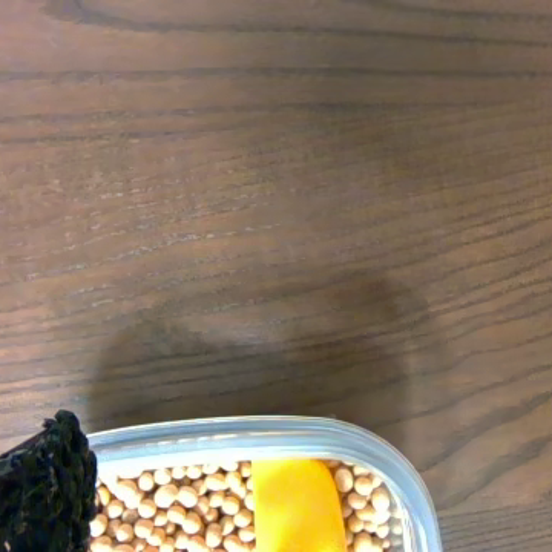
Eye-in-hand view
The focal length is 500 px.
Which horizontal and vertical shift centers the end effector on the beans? left: 5.3cm, then down: 7.6cm
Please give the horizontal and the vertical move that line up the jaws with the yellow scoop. left: 1.0cm, then down: 6.8cm
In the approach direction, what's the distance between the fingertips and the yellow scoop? 4.7cm
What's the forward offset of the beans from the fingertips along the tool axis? 5.5cm
